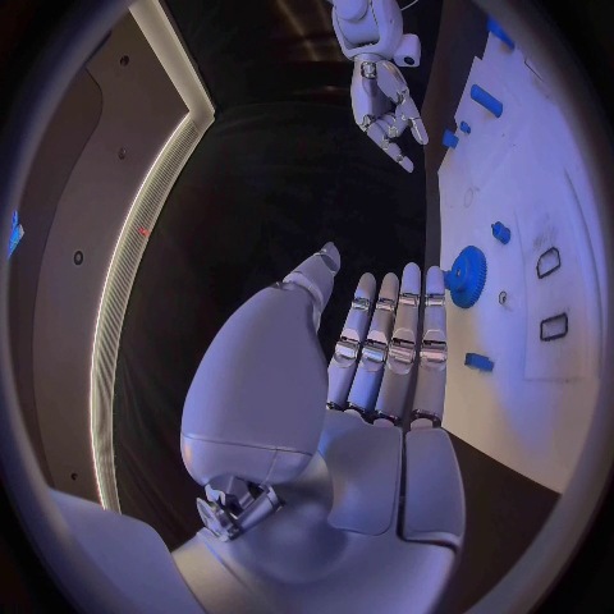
Q: Which one is deeper in the image, the spot at pixel (241, 196) or the spot at pixel (453, 406)?
A: spot at pixel (241, 196)
Q: Note to self: check how much farther the spot at pixel (244, 244) is from the camera than the spot at pixel (436, 209). Measure in metres. Digits only.
A: 0.424
Q: Measure how far the spot at pixel (436, 209) and the spot at pixel (244, 244) are from each other. Measure in metres. Digits only.
A: 0.680
Q: Give the depth of the spot at pixel (247, 187) relative to the camera. Measure in metres. Digits only.
A: 0.738
Q: Answer this for the image: the spot at pixel (169, 349) closer to the camera than the spot at pixel (170, 219)?
A: yep
Q: Let me check the distance from the spot at pixel (170, 219) to the spot at pixel (453, 406). Measure in metres. Digits only.
A: 1.308
Q: Distance between the spot at pixel (169, 349) and the spot at pixel (241, 196) please
Measure in metres. Digits only.
A: 0.703
